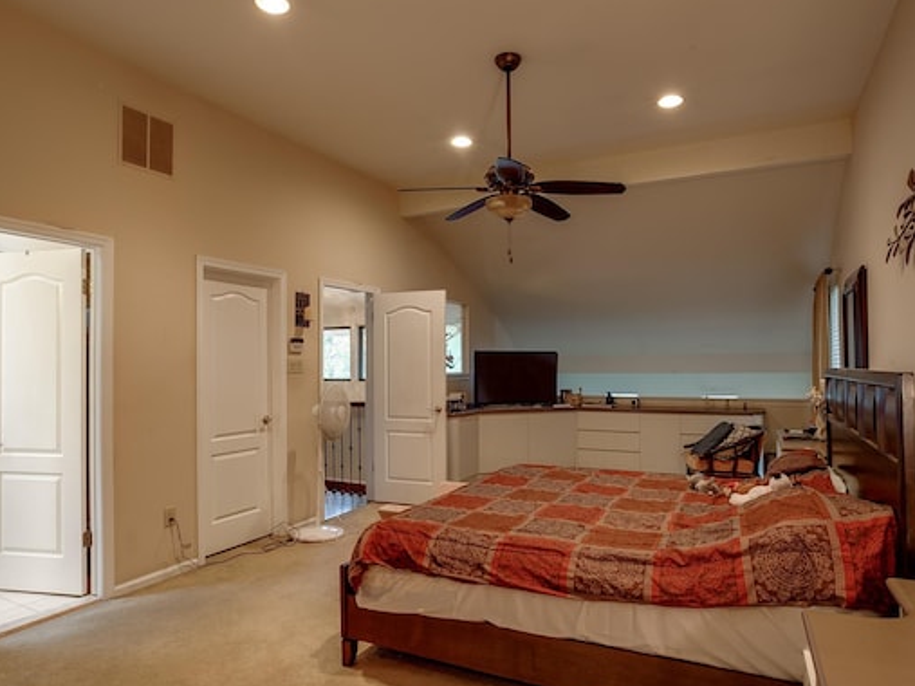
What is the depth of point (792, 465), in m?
3.061
